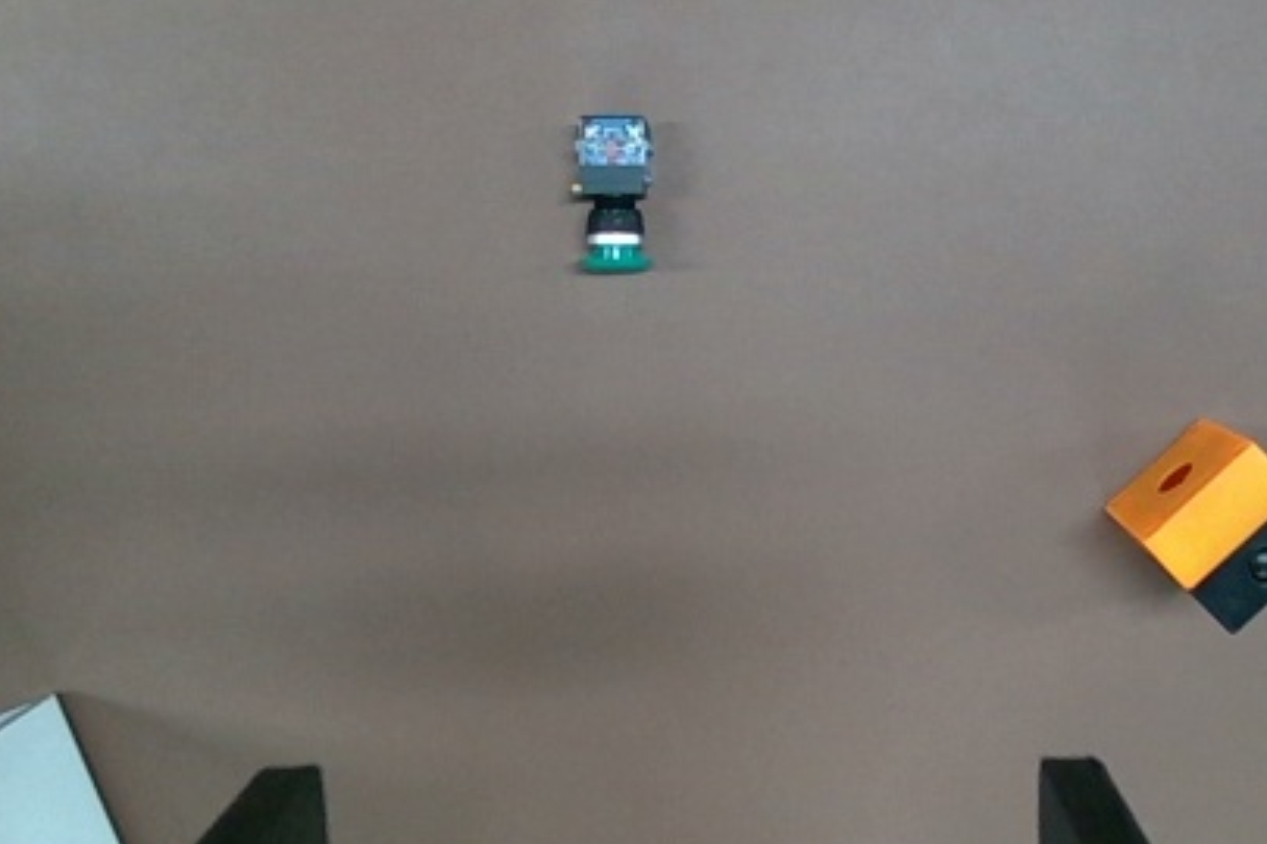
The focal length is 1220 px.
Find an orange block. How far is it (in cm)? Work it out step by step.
Location: (1205, 495)
Edge pixels: (1149, 548), (1257, 448)
Apparent size = sqrt((1257 - 1149)^2 + (548 - 448)^2) = 147 px
True size: about 7.0 cm
Depth = focal length * true size / apparent size = 1220 * 7.0 / 147 = 58.1 cm
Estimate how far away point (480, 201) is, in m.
0.64
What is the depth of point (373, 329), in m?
0.65
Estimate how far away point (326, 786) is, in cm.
67.4
